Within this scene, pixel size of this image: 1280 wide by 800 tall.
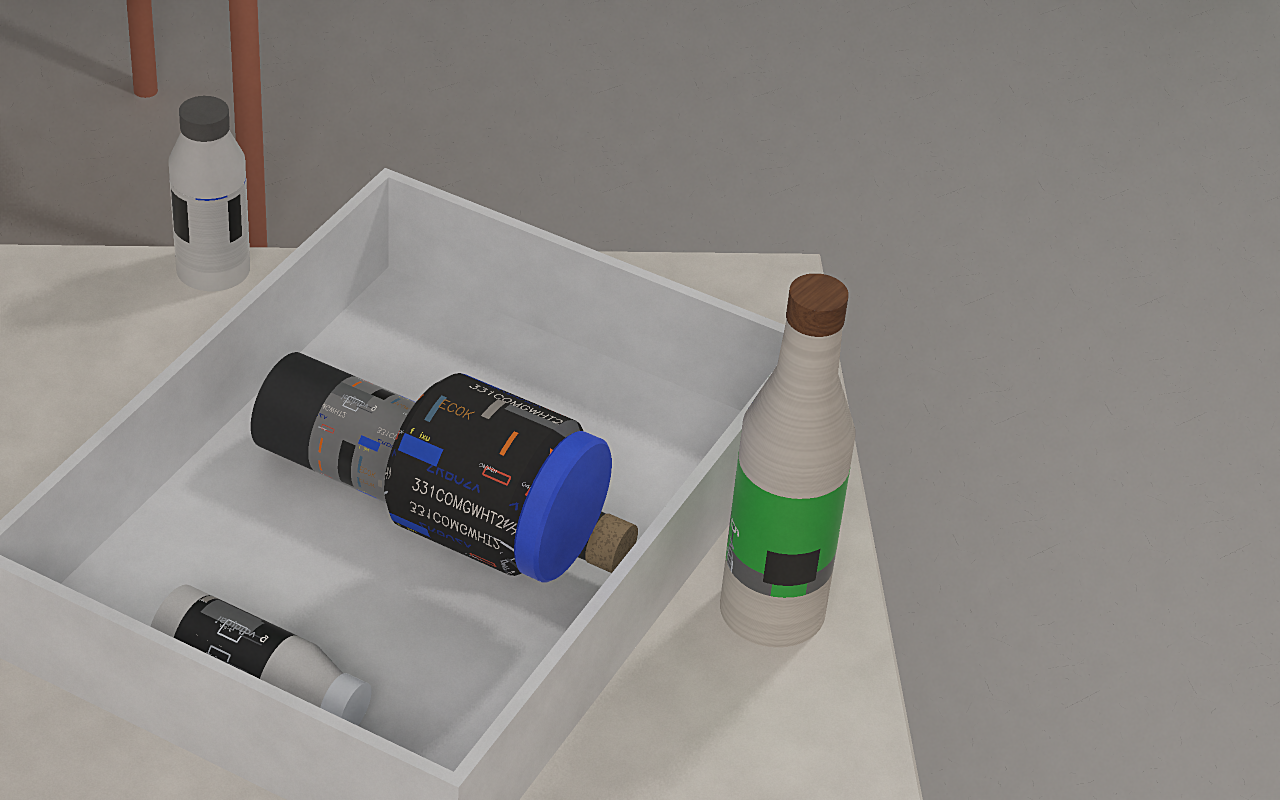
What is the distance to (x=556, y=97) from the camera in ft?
9.901

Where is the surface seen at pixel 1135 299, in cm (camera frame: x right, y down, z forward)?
(55.0, -11.1, 280.3)

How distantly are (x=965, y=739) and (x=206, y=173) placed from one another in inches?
41.25

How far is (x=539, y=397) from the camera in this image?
154.2 cm

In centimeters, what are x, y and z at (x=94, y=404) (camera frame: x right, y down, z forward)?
(-32.7, 0.3, 151.6)

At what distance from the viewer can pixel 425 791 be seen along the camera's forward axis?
4.054 feet

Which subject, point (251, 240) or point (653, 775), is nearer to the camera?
point (653, 775)

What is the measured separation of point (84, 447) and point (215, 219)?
0.768 feet

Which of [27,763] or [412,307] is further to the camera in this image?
[412,307]

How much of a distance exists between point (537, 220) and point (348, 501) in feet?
4.589

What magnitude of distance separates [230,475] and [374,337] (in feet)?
0.490

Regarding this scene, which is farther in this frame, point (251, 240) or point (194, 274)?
point (251, 240)

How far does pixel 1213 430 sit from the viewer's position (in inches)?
104.21

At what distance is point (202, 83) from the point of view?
2991 mm

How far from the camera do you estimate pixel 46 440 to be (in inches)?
58.65

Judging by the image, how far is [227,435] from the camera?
4.917 ft

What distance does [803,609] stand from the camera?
4.556 ft

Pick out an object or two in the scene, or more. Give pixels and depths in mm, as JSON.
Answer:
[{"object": "bottle", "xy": [262, 651], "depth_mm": 1317}]
